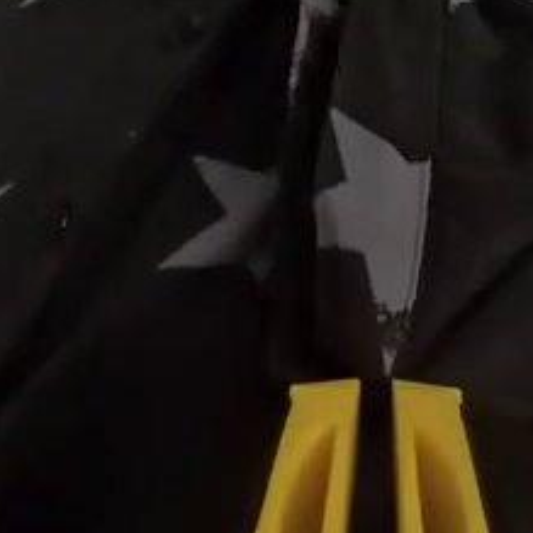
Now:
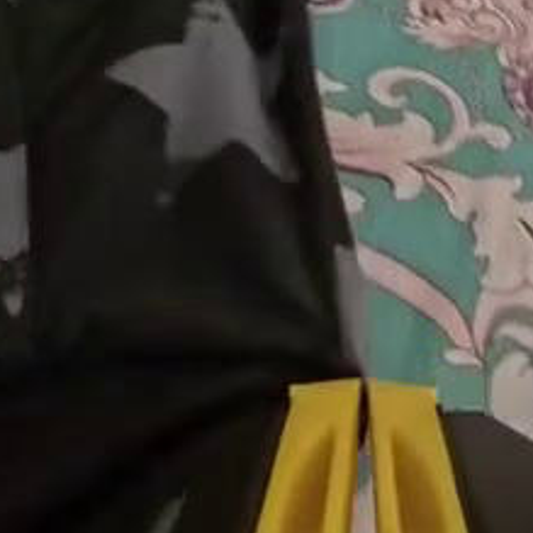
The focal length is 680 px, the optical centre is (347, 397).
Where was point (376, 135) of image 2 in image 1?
out of view
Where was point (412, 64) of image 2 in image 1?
out of view
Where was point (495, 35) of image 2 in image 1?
out of view
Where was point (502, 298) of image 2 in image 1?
out of view
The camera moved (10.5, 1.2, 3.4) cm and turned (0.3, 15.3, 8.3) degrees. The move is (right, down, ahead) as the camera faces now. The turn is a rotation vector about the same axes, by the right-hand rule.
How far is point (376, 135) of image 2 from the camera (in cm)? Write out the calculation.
Match in image 1: out of view, so can't triangulate
Depth by eye: about 26.5 cm
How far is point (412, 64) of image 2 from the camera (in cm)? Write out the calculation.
Match in image 1: out of view, so can't triangulate
Depth by eye: about 28.1 cm
